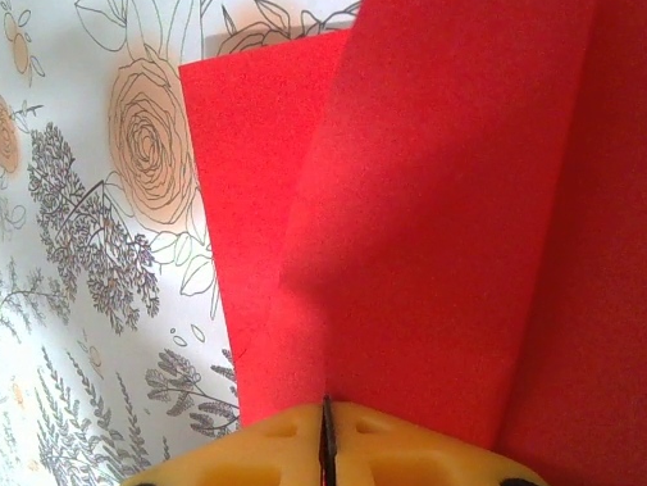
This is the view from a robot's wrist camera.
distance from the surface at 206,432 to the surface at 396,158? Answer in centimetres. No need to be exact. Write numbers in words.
Ten centimetres
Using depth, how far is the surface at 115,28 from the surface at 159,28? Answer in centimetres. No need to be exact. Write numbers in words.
Two centimetres
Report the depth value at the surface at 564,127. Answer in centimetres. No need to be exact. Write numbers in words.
Six centimetres
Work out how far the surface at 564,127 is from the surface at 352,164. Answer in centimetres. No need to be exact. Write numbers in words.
Three centimetres
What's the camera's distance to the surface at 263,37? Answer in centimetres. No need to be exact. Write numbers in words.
Nine centimetres
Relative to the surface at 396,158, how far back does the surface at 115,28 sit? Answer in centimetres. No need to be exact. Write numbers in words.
Five centimetres
